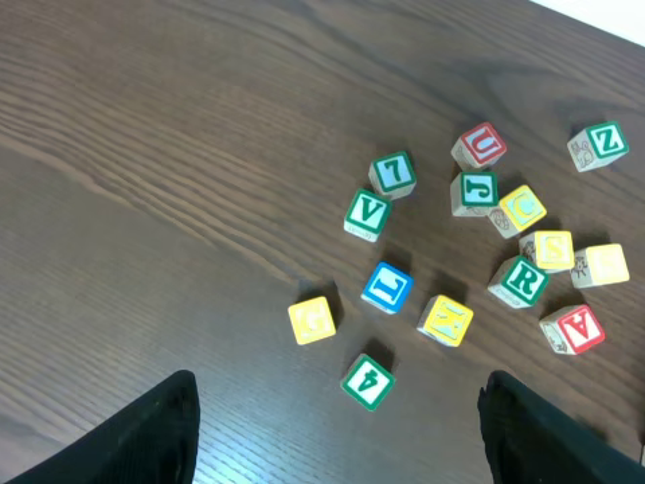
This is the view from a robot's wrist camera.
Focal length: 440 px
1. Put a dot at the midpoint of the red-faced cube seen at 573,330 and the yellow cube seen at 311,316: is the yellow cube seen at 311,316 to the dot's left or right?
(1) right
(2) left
(2)
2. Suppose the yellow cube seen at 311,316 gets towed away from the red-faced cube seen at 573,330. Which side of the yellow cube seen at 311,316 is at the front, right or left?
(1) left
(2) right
(1)
